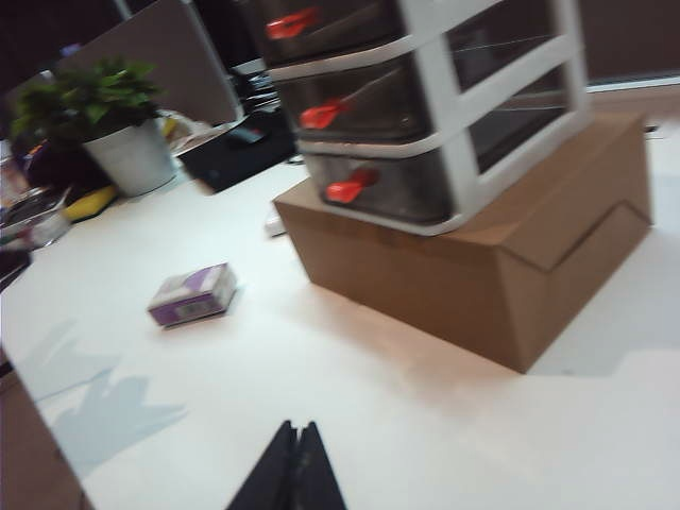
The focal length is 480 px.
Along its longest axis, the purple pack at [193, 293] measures 8.7 centimeters.
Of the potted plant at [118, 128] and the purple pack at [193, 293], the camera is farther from the potted plant.
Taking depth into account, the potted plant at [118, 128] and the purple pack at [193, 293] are 62.1 centimeters apart.
